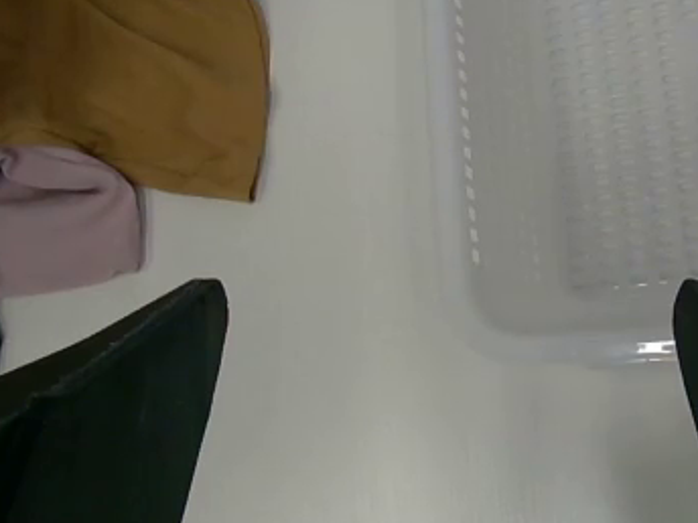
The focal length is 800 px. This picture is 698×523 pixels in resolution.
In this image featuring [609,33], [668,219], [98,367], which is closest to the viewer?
[98,367]

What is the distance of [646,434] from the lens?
1.349ft

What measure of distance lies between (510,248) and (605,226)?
0.241 ft

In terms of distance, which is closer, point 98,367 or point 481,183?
point 98,367

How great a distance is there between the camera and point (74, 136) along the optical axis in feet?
1.866

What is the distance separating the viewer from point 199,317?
5.66 inches

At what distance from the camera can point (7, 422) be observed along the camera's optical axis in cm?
9.1

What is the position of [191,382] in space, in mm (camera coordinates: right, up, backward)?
(-26, -20, -141)

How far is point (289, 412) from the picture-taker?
498 mm

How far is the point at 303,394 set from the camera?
49.6 cm

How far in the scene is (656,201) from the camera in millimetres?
428

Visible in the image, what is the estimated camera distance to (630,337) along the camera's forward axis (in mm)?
324

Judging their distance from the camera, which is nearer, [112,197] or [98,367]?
[98,367]

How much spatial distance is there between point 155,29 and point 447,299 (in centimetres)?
32.6

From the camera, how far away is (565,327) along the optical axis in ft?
1.141

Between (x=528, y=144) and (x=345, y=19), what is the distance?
6.61 inches

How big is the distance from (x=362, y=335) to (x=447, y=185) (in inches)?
5.68

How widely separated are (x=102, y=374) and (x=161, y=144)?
47.4 centimetres

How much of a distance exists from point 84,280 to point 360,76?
23.6cm

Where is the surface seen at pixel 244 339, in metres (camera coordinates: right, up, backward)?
(-0.064, -0.048, -0.520)

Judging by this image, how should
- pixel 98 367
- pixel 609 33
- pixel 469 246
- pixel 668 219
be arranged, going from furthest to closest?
1. pixel 609 33
2. pixel 668 219
3. pixel 469 246
4. pixel 98 367

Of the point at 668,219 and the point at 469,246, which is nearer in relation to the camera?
the point at 469,246

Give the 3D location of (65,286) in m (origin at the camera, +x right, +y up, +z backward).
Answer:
(-0.193, -0.016, -0.580)
